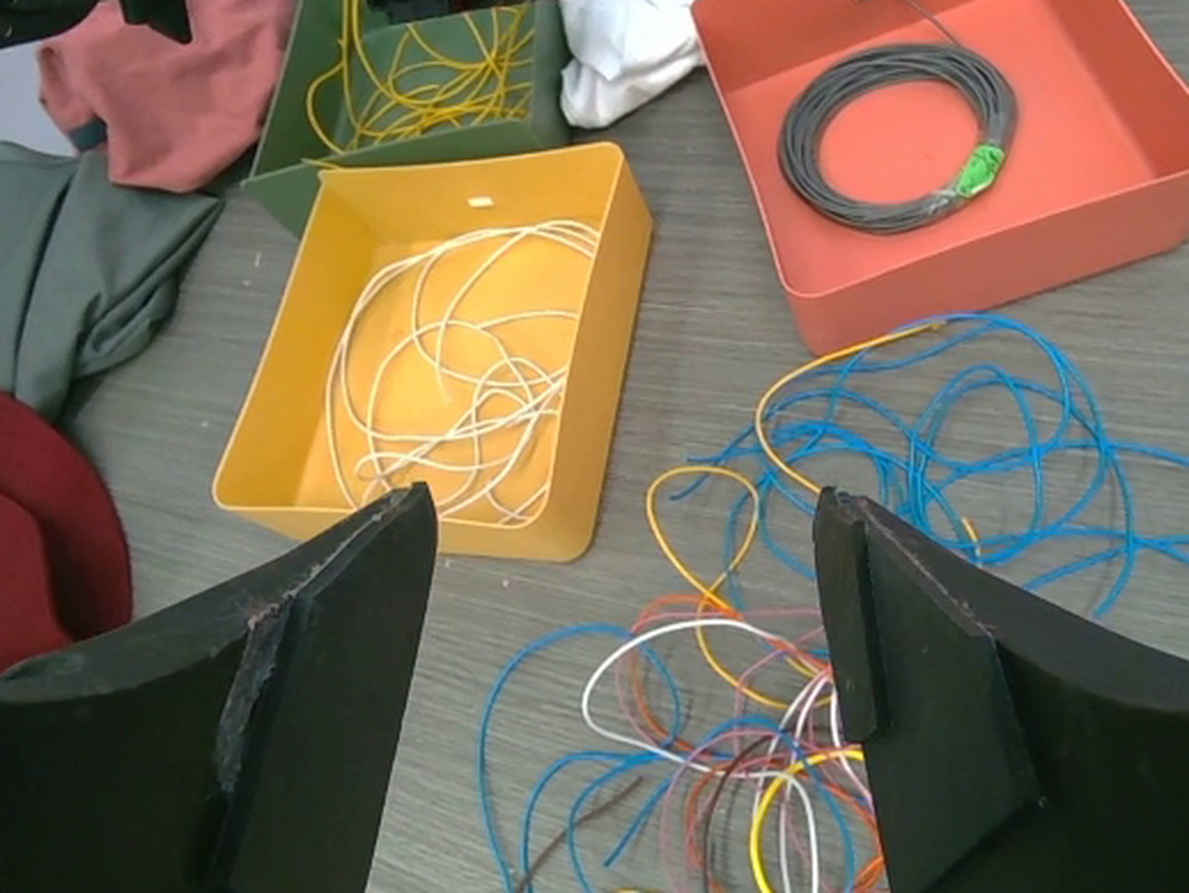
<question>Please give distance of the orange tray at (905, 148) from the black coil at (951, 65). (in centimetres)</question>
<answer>Approx. 5.2cm</answer>
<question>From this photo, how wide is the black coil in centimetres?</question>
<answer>Approx. 11.9cm</answer>
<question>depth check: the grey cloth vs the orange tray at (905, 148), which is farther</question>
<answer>The grey cloth</answer>
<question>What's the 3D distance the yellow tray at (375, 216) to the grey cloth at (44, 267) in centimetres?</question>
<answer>Approx. 22.4cm</answer>
